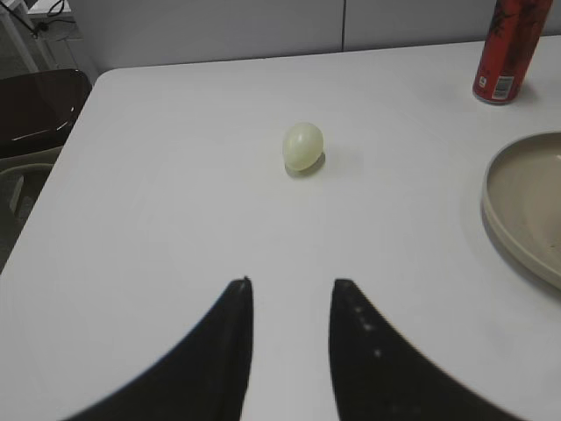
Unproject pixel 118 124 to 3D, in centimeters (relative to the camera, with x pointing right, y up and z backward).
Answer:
(-21.3, 9.5, -57.1)

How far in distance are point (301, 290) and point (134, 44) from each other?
478 millimetres

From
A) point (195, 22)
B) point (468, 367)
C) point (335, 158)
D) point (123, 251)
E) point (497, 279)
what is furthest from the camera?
point (195, 22)

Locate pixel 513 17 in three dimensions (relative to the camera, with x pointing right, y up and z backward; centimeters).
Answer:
(24.6, 18.9, -45.9)

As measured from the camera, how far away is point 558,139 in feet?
1.451

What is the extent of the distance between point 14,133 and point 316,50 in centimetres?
68.4

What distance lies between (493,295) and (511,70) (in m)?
0.284

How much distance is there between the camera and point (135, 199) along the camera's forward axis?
0.469 meters

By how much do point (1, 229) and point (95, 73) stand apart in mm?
790

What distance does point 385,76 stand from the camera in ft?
1.971

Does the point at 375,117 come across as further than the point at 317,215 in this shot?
Yes

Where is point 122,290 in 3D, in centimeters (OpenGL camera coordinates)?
(-14.2, -8.5, -39.0)

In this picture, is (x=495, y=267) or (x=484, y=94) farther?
(x=484, y=94)

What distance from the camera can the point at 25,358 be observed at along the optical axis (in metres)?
0.356

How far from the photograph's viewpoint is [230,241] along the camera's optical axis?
1.371 feet

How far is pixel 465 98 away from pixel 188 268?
0.402m

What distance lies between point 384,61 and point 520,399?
46.8 centimetres

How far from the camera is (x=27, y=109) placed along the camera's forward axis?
99.8 cm

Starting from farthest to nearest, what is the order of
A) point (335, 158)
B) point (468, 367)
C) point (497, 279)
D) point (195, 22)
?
point (195, 22) → point (335, 158) → point (497, 279) → point (468, 367)

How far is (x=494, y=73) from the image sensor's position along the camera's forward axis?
51.3cm

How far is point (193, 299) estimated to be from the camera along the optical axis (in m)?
0.376

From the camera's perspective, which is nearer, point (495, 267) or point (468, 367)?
point (468, 367)

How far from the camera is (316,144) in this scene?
0.452 metres
